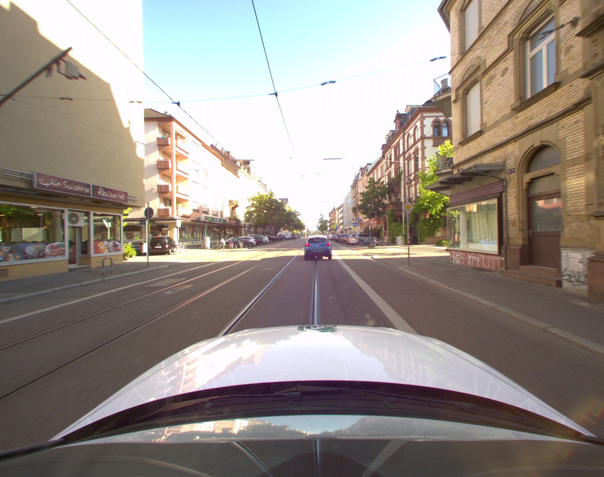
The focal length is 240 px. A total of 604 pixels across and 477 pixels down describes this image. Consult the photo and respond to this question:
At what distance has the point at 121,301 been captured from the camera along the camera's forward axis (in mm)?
6163

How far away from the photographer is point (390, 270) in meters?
10.0

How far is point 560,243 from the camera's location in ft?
20.6

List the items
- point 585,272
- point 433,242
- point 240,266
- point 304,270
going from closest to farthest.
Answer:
1. point 585,272
2. point 304,270
3. point 240,266
4. point 433,242

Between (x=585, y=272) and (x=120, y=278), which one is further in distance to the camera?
(x=120, y=278)

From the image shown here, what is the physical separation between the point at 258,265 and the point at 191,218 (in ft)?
81.4

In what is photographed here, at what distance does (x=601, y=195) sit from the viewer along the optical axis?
4.41 meters

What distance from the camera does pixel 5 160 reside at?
8652 mm

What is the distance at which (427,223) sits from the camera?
2723cm

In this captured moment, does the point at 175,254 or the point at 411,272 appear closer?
the point at 411,272

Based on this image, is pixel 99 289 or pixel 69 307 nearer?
pixel 69 307

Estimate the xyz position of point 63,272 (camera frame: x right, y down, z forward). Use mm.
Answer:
(-10408, 1465, 11194)

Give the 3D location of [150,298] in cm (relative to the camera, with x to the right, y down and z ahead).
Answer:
(-383, 150, 640)

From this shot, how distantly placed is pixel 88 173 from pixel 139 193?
3.24 m

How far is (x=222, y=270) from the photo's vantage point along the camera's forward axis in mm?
11117

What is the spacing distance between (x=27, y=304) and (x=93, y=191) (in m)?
6.76

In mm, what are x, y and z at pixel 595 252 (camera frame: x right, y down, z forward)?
(5791, 279, 4482)

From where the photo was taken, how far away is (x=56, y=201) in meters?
10.9

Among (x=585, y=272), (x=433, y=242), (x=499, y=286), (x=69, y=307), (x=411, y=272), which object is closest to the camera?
(x=585, y=272)

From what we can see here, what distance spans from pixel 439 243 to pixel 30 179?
95.9 ft

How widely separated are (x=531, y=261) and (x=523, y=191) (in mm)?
2255

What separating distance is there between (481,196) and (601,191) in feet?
16.6

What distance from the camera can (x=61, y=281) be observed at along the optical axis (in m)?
9.34
